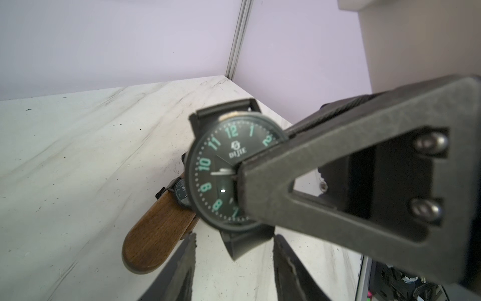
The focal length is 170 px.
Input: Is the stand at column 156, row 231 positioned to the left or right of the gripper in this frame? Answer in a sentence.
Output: Pretty sure it's left.
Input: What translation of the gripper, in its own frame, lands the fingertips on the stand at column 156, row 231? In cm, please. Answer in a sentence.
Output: Measured from the fingertips in the gripper's own frame, the stand at column 156, row 231 lies 9.0 centimeters left, 7.6 centimeters down and 6.7 centimeters forward.
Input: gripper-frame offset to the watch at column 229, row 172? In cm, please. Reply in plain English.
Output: To get to the watch at column 229, row 172: 0.3 centimeters left, 5.6 centimeters up and 1.5 centimeters back.
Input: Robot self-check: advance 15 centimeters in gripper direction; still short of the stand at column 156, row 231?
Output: nope
